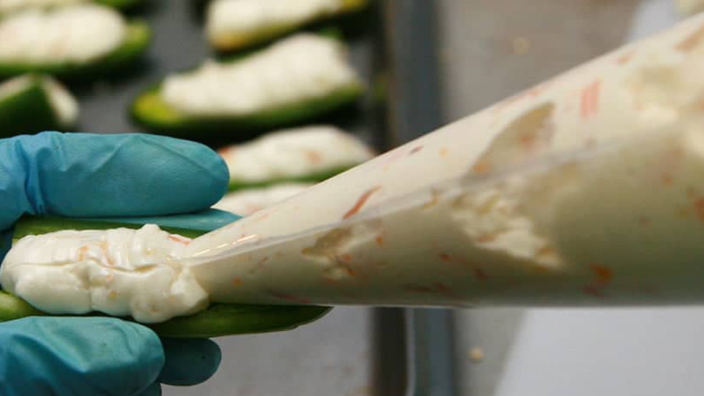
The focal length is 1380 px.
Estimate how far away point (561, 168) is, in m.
0.274
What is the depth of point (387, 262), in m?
0.304
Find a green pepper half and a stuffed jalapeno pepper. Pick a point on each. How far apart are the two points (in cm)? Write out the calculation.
Green pepper half: at (176, 325), depth: about 33.7 cm
Stuffed jalapeno pepper: at (123, 278), depth: about 33.4 cm
Difference in the image plane: about 1.7 cm
Depth difference = 33.7 - 33.4 = 0.3 cm
Total distance = sqrt(difference in the image plane^2 + depth difference^2) = sqrt(1.7^2 + 0.3^2) = 1.7 cm
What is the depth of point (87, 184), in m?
0.359
